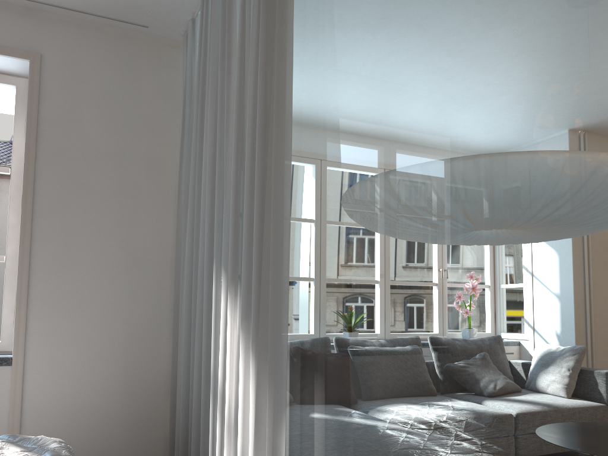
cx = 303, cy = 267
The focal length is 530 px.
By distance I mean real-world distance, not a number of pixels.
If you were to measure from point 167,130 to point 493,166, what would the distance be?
8.90ft

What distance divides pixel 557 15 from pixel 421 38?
0.38m

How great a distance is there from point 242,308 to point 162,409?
63.1 inches

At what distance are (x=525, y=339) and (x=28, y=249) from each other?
110 inches

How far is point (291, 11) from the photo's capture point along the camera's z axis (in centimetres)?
175

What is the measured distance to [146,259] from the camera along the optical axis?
126 inches

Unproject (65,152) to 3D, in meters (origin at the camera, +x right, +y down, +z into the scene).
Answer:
(-1.39, -0.67, 3.05)

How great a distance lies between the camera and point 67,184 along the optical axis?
3039 mm

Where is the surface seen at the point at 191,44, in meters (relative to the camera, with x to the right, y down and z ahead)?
(-0.66, -1.30, 3.07)

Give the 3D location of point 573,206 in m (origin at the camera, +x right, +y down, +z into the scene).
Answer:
(0.42, -0.09, 0.81)

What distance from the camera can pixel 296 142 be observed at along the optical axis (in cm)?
183

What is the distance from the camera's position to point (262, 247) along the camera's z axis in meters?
1.79

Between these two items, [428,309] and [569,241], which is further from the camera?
[428,309]

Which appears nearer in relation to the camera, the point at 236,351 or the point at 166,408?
the point at 236,351

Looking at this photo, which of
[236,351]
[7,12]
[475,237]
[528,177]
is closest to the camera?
[528,177]

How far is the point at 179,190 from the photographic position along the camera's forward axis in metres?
3.11

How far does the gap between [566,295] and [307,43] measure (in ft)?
4.30

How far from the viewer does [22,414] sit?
2860 mm

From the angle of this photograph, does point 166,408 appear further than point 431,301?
Yes

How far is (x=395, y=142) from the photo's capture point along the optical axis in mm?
1269

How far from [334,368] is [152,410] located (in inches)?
78.9

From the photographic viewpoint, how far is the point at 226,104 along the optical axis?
2.28 meters

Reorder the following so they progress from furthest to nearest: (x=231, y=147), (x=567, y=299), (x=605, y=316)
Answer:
(x=231, y=147) > (x=567, y=299) > (x=605, y=316)
